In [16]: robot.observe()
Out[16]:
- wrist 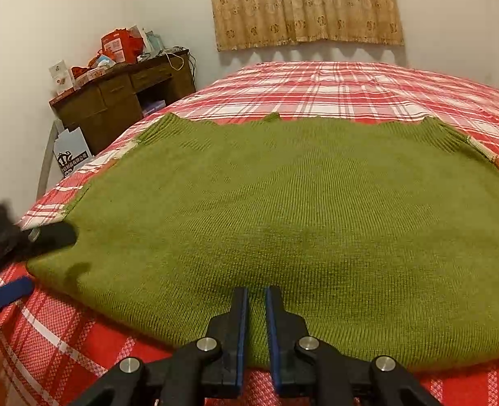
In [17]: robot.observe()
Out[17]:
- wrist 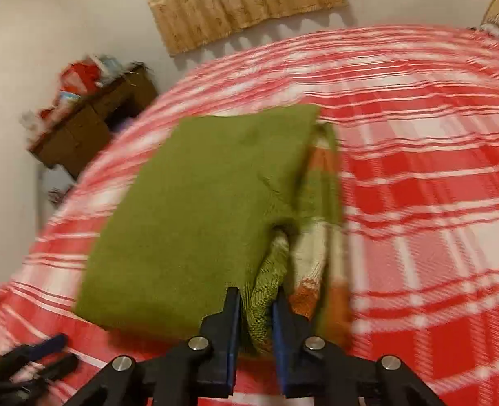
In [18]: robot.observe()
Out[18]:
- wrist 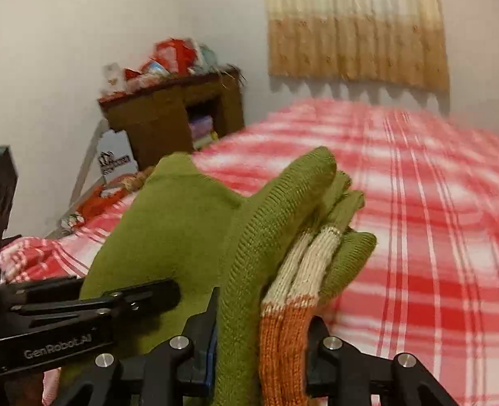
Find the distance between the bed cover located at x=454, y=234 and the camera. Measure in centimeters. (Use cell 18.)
25.2 cm
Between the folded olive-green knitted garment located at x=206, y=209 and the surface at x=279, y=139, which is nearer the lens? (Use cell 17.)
the folded olive-green knitted garment located at x=206, y=209
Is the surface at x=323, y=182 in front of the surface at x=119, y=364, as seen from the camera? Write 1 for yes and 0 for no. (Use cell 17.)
0
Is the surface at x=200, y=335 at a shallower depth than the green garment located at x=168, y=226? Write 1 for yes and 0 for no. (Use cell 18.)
1
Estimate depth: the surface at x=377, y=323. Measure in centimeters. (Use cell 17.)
11.4 cm
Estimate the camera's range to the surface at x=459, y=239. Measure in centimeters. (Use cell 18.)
24.2 cm
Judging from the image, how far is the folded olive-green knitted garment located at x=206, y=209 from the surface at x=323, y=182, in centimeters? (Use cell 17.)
8.3 cm
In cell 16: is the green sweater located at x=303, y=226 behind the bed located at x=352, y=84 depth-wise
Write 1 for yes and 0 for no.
0
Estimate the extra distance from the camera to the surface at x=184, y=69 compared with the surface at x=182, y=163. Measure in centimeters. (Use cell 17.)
181.7 cm
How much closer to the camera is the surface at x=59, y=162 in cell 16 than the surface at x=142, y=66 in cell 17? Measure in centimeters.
50.7 cm
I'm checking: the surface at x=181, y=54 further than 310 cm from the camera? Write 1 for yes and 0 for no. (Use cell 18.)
0
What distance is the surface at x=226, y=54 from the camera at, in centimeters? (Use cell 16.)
195.7 cm
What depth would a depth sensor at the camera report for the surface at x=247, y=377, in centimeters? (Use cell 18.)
6.3 cm
